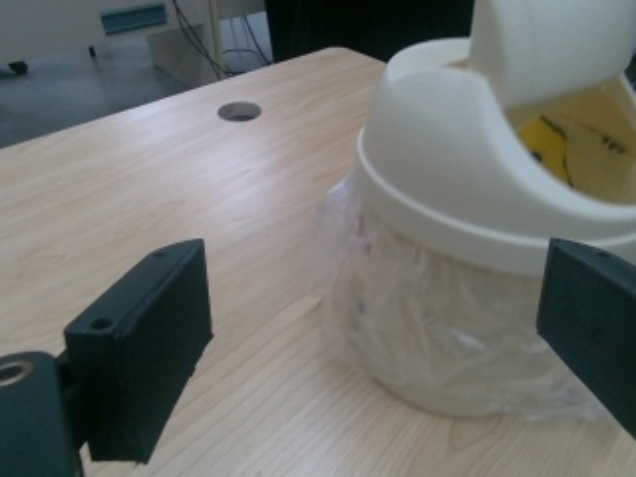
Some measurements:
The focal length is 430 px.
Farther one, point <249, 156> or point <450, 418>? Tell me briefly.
As for point <249, 156> and point <450, 418>, the farther away is point <249, 156>.
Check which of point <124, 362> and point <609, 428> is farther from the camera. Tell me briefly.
Of point <124, 362> and point <609, 428>, the more remote from the camera is point <609, 428>.
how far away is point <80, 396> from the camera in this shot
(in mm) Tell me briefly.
From the viewpoint of this photo, point <80, 396> is 64 mm away.
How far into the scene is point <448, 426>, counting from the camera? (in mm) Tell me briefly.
From the lens, point <448, 426> is about 233 mm away.
